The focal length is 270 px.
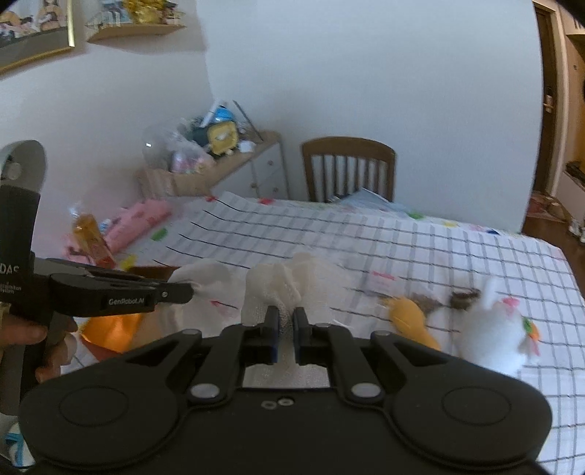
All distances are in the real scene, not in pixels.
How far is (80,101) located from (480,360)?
3.901ft

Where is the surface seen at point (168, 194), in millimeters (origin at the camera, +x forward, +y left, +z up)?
(875, 414, 190)

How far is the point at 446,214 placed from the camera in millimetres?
1173

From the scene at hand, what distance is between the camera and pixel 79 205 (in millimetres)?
486

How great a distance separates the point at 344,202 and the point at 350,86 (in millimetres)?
530

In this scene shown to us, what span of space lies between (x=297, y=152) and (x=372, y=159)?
39.7 centimetres

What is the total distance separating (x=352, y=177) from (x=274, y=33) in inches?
31.43

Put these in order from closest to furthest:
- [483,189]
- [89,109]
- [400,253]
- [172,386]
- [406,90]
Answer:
[172,386]
[400,253]
[89,109]
[406,90]
[483,189]

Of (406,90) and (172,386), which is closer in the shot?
(172,386)

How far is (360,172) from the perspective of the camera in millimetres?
1173

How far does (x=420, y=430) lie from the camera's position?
0.04 metres

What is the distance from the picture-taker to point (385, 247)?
19.60 inches

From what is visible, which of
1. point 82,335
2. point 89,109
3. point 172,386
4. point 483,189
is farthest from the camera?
point 483,189

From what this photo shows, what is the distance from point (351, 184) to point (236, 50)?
34.96 inches

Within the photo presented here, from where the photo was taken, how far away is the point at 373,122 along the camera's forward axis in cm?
107.5

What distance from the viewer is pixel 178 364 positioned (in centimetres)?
6.7

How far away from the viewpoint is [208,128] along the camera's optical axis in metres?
1.04

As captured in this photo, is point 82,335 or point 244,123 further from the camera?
point 244,123

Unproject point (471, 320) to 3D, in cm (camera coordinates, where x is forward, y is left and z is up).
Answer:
(26.8, -22.5, -8.7)

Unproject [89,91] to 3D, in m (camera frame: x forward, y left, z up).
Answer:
(0.642, 0.690, 0.551)

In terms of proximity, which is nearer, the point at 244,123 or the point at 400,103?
the point at 400,103

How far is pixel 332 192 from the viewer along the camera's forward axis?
1.31m

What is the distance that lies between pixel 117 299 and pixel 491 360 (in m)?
0.36
